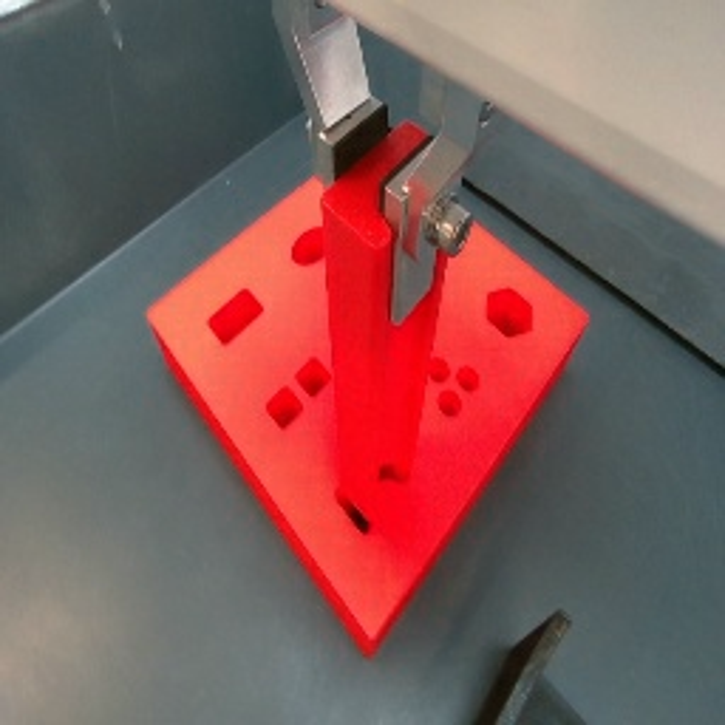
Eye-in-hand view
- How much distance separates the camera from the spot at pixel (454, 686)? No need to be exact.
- 26 centimetres.
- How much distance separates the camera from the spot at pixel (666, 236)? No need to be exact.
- 36 centimetres.
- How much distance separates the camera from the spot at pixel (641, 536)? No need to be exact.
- 29 centimetres.
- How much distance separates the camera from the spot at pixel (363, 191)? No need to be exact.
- 13 centimetres.
